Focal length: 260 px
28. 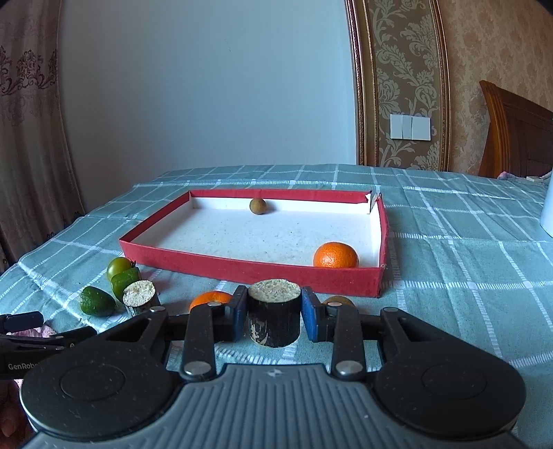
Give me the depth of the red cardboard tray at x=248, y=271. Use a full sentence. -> Along the camera's viewing axis, the red cardboard tray at x=248, y=271 is 24 cm out.
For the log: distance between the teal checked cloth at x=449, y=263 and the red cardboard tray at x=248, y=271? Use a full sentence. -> distance from the teal checked cloth at x=449, y=263 to the red cardboard tray at x=248, y=271 is roughly 23 cm
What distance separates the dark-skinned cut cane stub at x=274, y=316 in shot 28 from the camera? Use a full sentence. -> The z-distance from the camera to the dark-skinned cut cane stub at x=274, y=316 in shot 28 is 12 cm.
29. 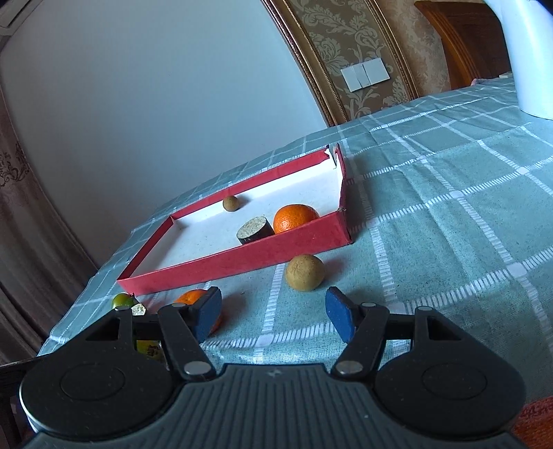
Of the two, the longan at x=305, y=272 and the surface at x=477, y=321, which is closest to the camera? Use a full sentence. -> Depth-wise, of the longan at x=305, y=272 and the surface at x=477, y=321, the nearer is the surface at x=477, y=321.
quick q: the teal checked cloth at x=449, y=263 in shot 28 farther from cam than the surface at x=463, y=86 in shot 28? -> nope
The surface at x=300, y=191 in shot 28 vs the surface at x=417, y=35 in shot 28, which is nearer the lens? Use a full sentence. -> Of the surface at x=300, y=191 in shot 28 and the surface at x=417, y=35 in shot 28, nearest the camera position is the surface at x=300, y=191 in shot 28.
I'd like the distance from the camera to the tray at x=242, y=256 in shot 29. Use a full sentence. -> The distance from the camera to the tray at x=242, y=256 in shot 29 is 24 cm.
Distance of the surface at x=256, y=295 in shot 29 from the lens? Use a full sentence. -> From where the picture was taken, the surface at x=256, y=295 in shot 29 is about 22 cm away.
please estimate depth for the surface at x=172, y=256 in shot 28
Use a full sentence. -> The camera is separated from the surface at x=172, y=256 in shot 28 by 27 cm.
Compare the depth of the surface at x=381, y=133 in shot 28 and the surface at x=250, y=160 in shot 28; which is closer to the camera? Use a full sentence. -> In the comparison between the surface at x=381, y=133 in shot 28 and the surface at x=250, y=160 in shot 28, the closer to the camera is the surface at x=381, y=133 in shot 28.
